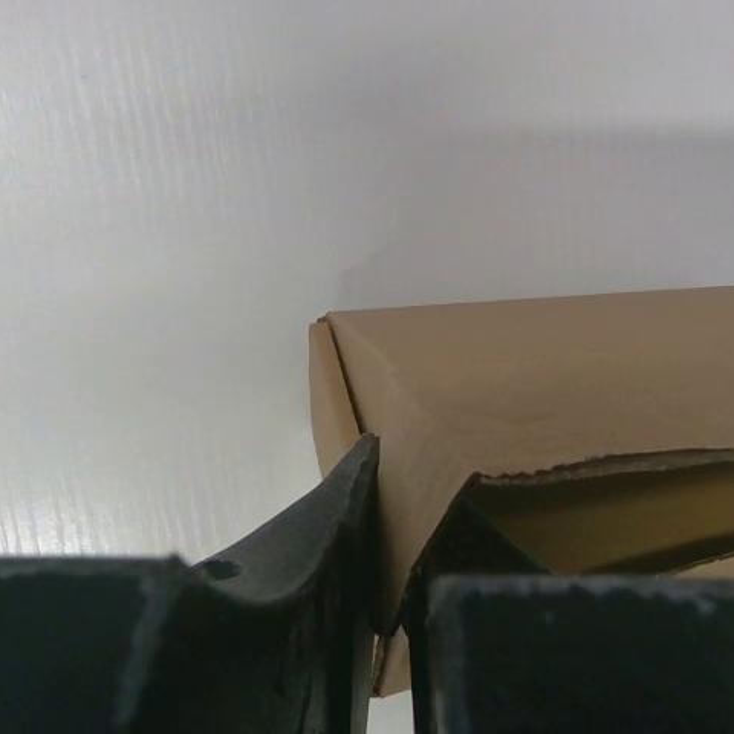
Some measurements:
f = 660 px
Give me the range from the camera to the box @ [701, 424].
~9.5 centimetres

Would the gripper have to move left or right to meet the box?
Right

